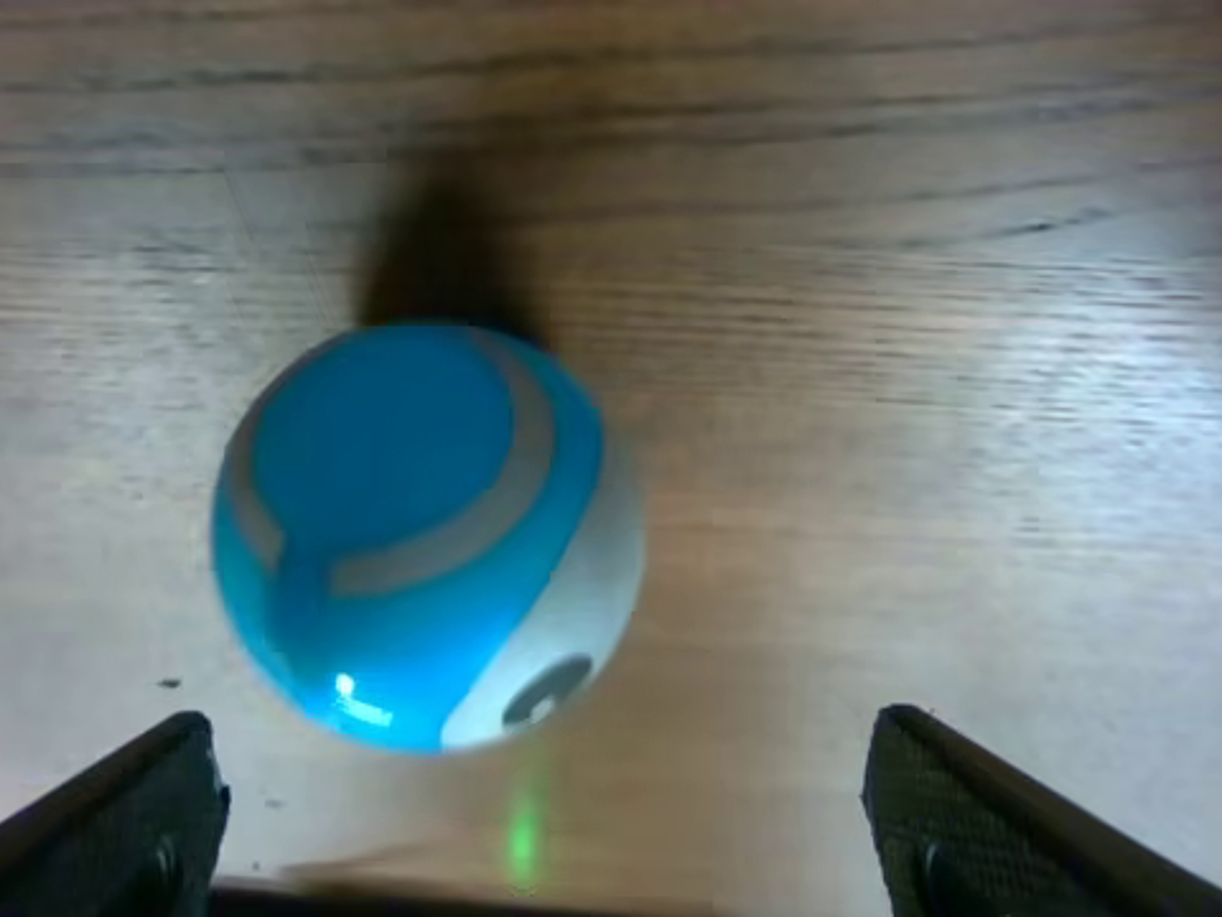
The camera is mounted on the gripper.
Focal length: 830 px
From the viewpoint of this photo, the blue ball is 9.3 cm away.
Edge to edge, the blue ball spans 5.5 cm.
